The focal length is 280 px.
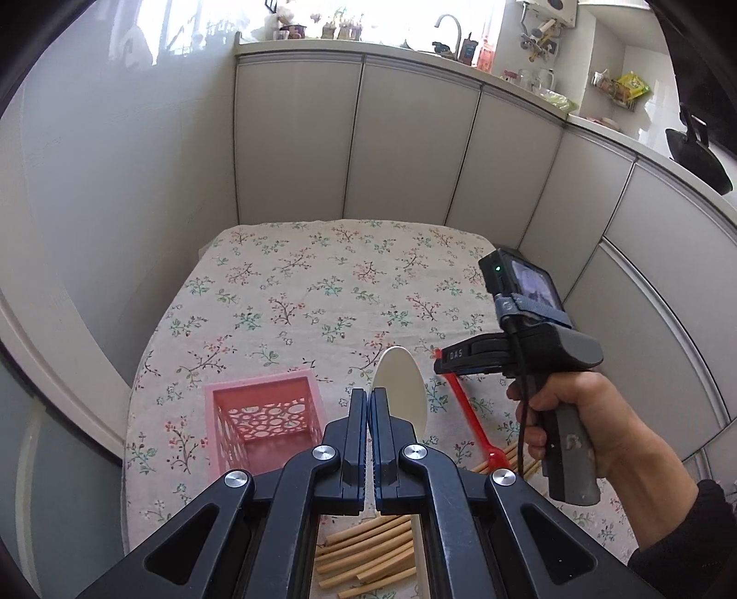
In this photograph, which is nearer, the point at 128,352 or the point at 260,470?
the point at 260,470

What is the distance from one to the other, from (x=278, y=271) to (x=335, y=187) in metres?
0.624

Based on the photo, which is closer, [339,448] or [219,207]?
[339,448]

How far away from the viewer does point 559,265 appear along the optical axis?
3.003 feet

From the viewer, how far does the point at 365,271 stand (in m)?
0.454

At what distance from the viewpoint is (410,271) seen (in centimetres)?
47.1

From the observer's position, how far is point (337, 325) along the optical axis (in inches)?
14.43

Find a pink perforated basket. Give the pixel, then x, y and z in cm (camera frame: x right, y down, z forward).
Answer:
[265, 427], at (-9.1, 8.9, 22.3)

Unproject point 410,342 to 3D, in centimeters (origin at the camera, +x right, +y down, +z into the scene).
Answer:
(5.1, 2.4, 36.5)

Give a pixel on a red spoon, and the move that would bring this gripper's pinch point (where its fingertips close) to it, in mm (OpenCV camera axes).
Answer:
(469, 414), offset (110, 66, 162)

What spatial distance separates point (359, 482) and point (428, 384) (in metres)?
0.257

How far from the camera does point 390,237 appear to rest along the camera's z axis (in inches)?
20.79

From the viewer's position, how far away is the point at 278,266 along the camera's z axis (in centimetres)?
43.2

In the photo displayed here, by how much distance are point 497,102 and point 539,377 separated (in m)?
1.006

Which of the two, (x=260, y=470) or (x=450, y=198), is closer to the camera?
(x=260, y=470)

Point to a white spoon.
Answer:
(399,385)

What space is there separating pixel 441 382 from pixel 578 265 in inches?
34.40

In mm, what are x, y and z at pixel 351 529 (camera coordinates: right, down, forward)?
(-16, 175, 196)

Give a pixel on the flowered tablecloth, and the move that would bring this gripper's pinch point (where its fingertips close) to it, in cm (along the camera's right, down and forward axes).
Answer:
(295, 295), offset (-10.6, -7.5, 26.2)

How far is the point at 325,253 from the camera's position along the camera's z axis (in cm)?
47.3

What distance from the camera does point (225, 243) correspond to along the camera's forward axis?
0.453 metres
